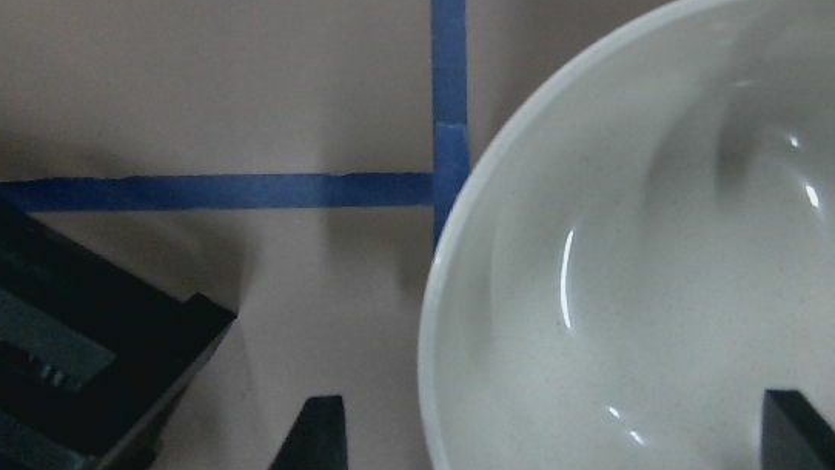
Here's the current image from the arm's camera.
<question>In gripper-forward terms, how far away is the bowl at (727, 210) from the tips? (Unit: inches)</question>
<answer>1.7</answer>
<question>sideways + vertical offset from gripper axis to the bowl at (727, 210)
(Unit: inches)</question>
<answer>right by 2.1 / up by 1.5</answer>
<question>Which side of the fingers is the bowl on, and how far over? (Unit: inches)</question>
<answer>right by 2.1</answer>
